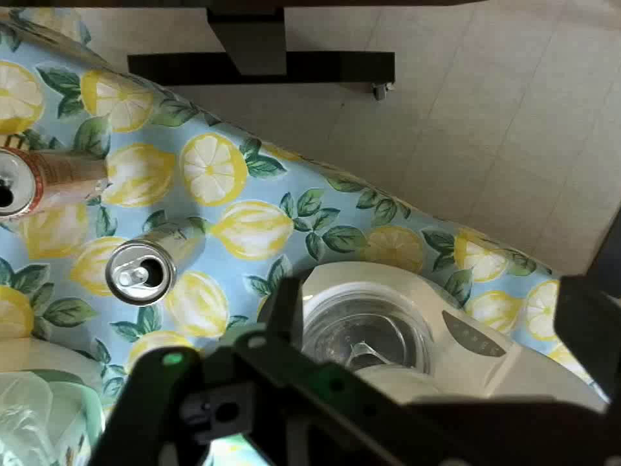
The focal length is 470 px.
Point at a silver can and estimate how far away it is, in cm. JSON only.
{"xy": [148, 263], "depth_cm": 39.5}
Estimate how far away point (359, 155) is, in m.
1.32
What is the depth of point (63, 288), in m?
0.54
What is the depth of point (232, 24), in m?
0.63
